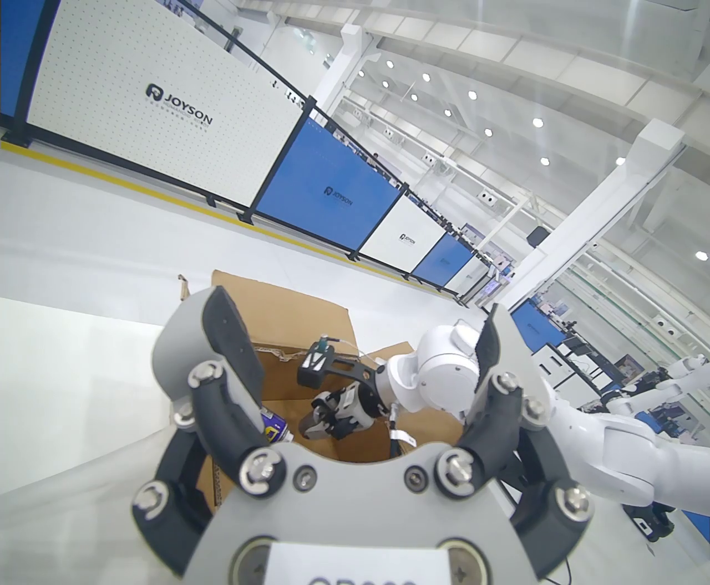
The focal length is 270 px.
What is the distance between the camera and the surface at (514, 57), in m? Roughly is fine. 6.49
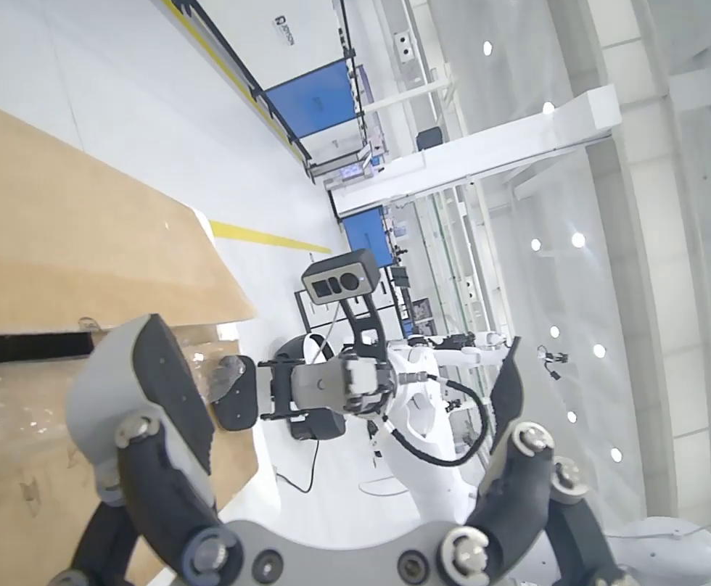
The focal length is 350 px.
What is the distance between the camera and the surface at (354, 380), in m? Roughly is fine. 0.26
